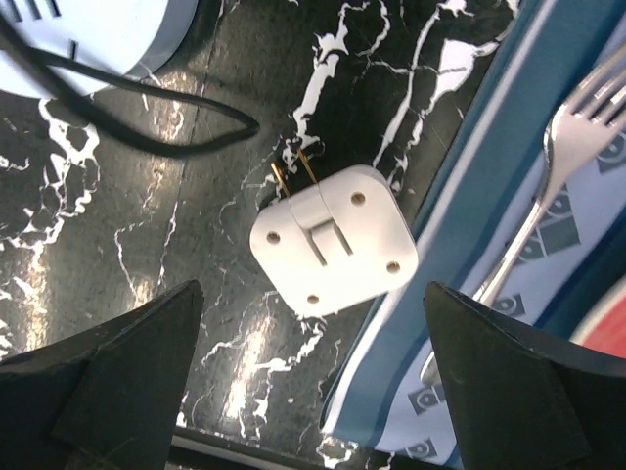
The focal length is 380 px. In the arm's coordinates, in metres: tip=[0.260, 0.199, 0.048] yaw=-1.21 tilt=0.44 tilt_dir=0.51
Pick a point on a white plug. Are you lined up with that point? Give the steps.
White plug: pixel (333, 240)
Where the gripper would land: (316, 262)
Offset right in the picture: about 0.007 m
Offset up in the picture: about 0.011 m
Picture right, in the arm's axes = (cos(yaw), sin(yaw)) = (cos(-1.21), sin(-1.21)) = (0.353, -0.936)
Picture up, in the arm's axes = (-sin(yaw), cos(yaw)) = (0.936, 0.353)
Move = offset right * picture right + offset up * picture up = 0.007 * (0.353, -0.936) + 0.011 * (0.936, 0.353) = (0.013, -0.003) m
Target = tip + move = (0.260, 0.199) + (0.013, -0.003) = (0.273, 0.196) m
Length of the move = sqrt(0.013^2 + (-0.003)^2) = 0.013 m
Lined up (within 0.02 m)? 0.013 < 0.02, so yes
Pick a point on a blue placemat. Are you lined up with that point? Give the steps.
Blue placemat: pixel (460, 255)
Where the gripper would land: (316, 262)
Offset right in the picture: about 0.067 m
Offset up in the picture: about -0.002 m
Picture right, in the arm's axes = (cos(yaw), sin(yaw)) = (cos(-1.21), sin(-1.21)) = (0.353, -0.936)
Picture up, in the arm's axes = (-sin(yaw), cos(yaw)) = (0.936, 0.353)
Move = offset right * picture right + offset up * picture up = 0.067 * (0.353, -0.936) + (-0.002) * (0.936, 0.353) = (0.022, -0.063) m
Target = tip + move = (0.260, 0.199) + (0.022, -0.063) = (0.282, 0.136) m
Length of the move = sqrt(0.022^2 + (-0.063)^2) = 0.067 m
Lined up (within 0.02 m)? 0.067 >= 0.02, so no
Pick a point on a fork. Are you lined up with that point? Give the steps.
Fork: pixel (548, 186)
Where the gripper would land: (316, 262)
Offset right in the picture: about 0.098 m
Offset up in the picture: about 0.033 m
Picture right, in the arm's axes = (cos(yaw), sin(yaw)) = (cos(-1.21), sin(-1.21)) = (0.353, -0.936)
Picture up, in the arm's axes = (-sin(yaw), cos(yaw)) = (0.936, 0.353)
Move = offset right * picture right + offset up * picture up = 0.098 * (0.353, -0.936) + 0.033 * (0.936, 0.353) = (0.065, -0.080) m
Target = tip + move = (0.260, 0.199) + (0.065, -0.080) = (0.325, 0.119) m
Length of the move = sqrt(0.065^2 + (-0.080)^2) = 0.103 m
Lined up (within 0.02 m)? 0.103 >= 0.02, so no
